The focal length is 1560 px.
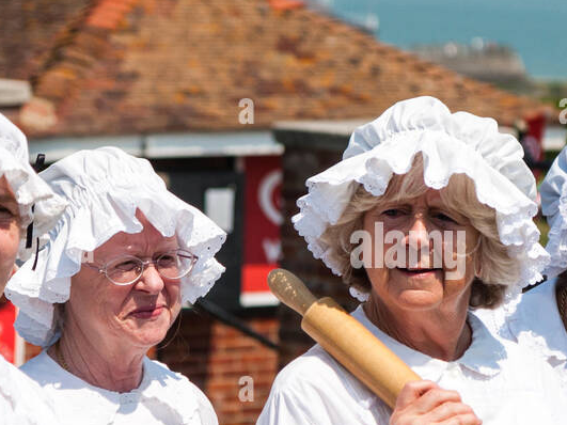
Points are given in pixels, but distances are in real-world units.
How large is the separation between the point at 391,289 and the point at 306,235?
8.4 inches

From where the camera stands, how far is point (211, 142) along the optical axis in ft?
38.4

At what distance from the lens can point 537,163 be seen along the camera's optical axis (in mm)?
9665

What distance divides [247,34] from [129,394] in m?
10.9

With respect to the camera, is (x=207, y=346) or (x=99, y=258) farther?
(x=207, y=346)

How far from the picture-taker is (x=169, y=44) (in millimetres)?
13542

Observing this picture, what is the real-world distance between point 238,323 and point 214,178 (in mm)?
1236

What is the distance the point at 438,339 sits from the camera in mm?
3066

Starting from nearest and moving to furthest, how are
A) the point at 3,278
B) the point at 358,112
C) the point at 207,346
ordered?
the point at 3,278, the point at 207,346, the point at 358,112

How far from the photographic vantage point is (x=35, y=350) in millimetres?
8035

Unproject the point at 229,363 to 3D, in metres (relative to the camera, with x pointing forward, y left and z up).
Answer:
(10.96, 0.38, -1.06)

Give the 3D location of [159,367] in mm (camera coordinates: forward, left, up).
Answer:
(3586, 282, -355)

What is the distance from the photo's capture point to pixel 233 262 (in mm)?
10974

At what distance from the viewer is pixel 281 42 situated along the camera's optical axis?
1419cm

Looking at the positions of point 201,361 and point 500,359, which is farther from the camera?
point 201,361

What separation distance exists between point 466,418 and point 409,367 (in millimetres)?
241

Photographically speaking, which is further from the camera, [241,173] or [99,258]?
[241,173]

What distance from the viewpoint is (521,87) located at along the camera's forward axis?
65.1 metres

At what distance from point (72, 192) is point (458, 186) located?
3.03 feet

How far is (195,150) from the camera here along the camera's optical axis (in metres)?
11.7

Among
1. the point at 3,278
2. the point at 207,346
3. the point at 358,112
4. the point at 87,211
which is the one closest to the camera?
the point at 3,278

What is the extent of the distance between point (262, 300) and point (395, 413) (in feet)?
27.4

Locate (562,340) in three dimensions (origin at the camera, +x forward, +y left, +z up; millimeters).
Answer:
(3813, -687, -314)
